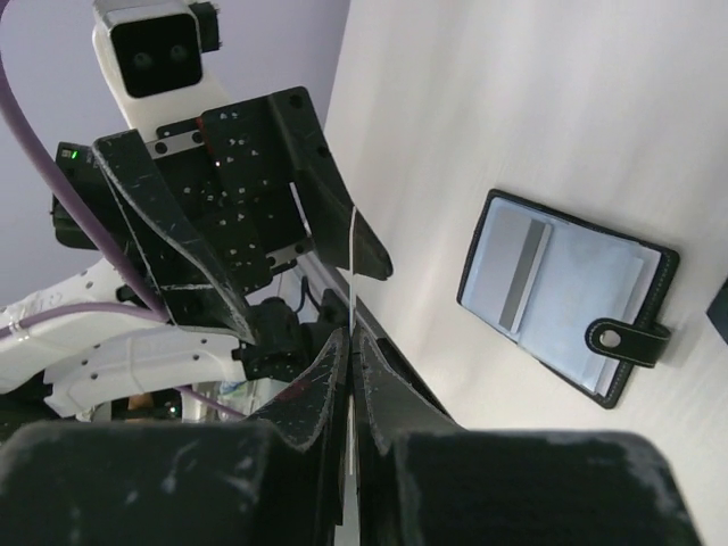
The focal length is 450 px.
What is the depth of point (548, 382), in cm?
31.5
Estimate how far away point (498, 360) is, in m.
0.359
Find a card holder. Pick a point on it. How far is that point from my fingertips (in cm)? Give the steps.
Where the fingertips would meet: pixel (352, 337), depth ≈ 14.9 cm
Card holder: pixel (570, 287), depth ≈ 29.4 cm
Ahead = object depth - fingertip depth = 29.4 - 14.9 = 14.5 cm
Right of the fingertips ≈ 14.0 cm
Down from the fingertips ≈ -1.3 cm
Distance = sqrt(ahead^2 + right^2 + down^2) = sqrt(14.5^2 + 14.0^2 + (-1.3)^2) = 20.2 cm
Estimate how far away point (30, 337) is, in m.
0.366
